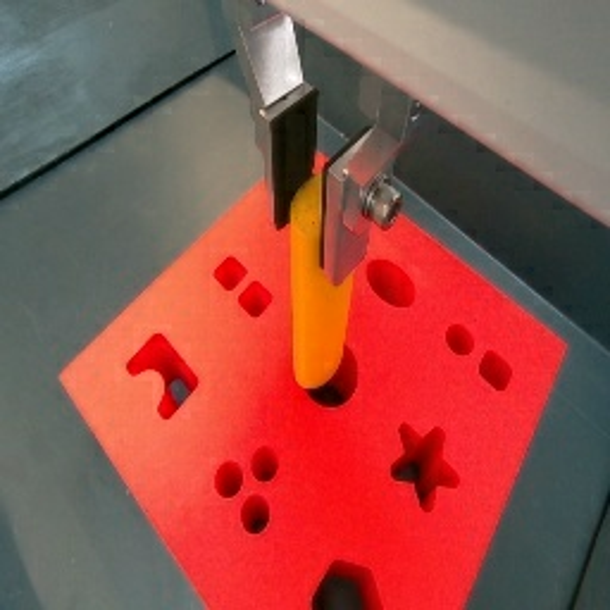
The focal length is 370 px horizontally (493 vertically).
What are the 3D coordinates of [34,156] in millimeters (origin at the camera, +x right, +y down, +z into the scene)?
(-259, -110, 361)

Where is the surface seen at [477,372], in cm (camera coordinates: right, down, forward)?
(11.2, 3.2, 23.1)

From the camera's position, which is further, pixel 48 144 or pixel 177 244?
pixel 48 144

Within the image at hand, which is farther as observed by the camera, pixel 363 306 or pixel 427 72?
pixel 363 306

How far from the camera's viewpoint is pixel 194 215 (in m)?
0.348

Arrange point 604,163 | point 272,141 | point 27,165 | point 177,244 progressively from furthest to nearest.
point 27,165 → point 177,244 → point 272,141 → point 604,163

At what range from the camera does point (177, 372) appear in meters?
0.262

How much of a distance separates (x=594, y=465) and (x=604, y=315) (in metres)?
0.091

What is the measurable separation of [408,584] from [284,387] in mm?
100

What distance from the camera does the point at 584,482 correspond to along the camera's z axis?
25.2 cm

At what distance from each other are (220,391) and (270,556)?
74mm

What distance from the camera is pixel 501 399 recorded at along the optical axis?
0.735 feet

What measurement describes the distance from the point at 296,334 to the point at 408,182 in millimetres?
225

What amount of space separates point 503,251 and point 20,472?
39.5 centimetres

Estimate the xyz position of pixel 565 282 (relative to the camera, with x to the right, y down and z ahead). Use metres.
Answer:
(0.218, -0.014, 0.300)

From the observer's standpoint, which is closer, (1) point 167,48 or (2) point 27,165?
(2) point 27,165

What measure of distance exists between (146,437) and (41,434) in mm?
108

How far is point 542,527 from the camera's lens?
0.787ft

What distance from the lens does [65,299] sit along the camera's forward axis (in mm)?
306

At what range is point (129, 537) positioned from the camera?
23.2 centimetres

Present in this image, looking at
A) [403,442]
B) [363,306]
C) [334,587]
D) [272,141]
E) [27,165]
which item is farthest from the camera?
[27,165]

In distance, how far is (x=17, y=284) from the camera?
1.019ft

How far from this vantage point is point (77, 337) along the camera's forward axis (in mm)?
291
